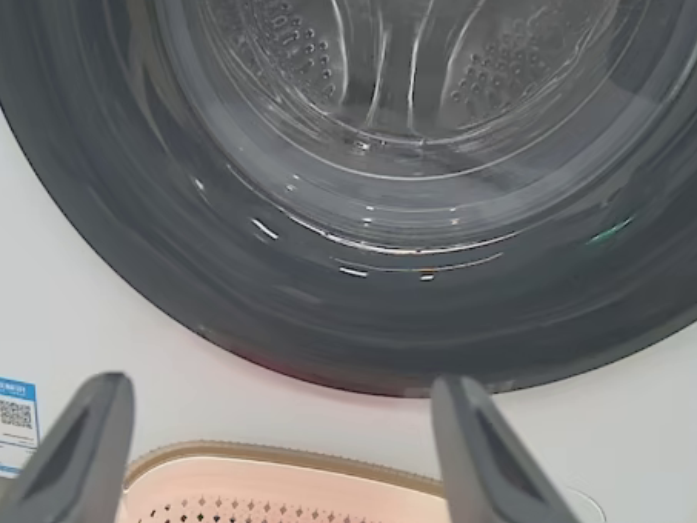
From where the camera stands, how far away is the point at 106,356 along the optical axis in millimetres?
520

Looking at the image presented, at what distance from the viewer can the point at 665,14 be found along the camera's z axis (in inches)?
15.89

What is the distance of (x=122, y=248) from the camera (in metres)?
0.46

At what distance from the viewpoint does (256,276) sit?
1.504 ft

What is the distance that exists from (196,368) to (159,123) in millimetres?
178

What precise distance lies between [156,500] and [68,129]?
244mm

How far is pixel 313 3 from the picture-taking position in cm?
44.6

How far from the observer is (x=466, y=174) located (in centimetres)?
46.5

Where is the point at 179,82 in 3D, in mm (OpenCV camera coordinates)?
(-95, -101, 430)

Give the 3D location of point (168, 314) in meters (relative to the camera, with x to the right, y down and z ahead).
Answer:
(-0.115, 0.034, 0.477)

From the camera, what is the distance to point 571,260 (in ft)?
1.41

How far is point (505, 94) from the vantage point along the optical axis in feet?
1.48

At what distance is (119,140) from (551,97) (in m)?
0.25

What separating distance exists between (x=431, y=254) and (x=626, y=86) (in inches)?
5.46

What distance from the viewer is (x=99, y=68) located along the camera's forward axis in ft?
1.36

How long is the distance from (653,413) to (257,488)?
0.897 ft

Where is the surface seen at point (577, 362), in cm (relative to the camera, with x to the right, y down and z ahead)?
(13.4, 6.0, 44.8)

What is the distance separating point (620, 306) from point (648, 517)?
8.47 inches
